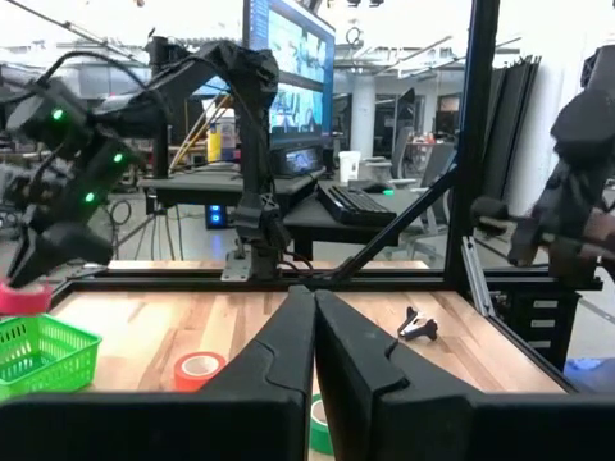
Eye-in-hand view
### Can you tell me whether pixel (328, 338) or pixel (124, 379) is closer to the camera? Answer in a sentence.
The nearer one is pixel (328, 338).

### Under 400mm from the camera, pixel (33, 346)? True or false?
False

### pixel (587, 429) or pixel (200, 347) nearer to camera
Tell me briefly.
Pixel (587, 429), I think.

